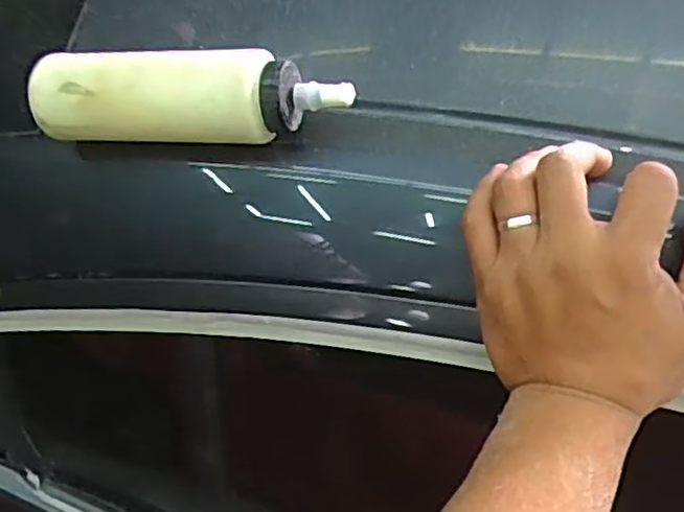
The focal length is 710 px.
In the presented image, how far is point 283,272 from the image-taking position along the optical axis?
44.4 centimetres

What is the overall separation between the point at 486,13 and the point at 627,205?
0.173 meters

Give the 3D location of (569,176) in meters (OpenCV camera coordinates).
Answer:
(0.110, -0.039, 0.343)

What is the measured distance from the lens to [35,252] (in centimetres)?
51.3

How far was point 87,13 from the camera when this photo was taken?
21.48 inches

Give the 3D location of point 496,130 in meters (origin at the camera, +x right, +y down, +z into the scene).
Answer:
(0.089, -0.073, 0.411)

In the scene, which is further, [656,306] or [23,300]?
[23,300]

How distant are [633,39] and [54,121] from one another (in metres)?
0.351

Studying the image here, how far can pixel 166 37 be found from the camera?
0.492 m

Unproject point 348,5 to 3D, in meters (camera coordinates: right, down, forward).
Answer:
(0.005, -0.167, 0.474)

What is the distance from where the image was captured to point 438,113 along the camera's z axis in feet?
1.377

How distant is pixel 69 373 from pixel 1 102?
245mm

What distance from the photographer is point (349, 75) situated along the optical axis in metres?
0.439

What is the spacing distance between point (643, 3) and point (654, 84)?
6.6 cm

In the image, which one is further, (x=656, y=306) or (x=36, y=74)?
(x=36, y=74)

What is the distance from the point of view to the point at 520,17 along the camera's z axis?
0.437 metres

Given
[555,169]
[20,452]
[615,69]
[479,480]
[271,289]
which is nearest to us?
[479,480]

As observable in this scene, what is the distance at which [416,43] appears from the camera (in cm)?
44.3

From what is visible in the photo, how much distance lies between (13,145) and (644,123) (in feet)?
1.360

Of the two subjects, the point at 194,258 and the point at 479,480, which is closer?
the point at 479,480

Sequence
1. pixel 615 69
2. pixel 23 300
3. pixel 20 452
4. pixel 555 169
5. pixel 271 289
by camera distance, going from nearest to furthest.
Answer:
pixel 555 169, pixel 615 69, pixel 271 289, pixel 23 300, pixel 20 452

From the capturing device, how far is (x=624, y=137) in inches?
15.51

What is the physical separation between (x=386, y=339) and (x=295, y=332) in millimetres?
58
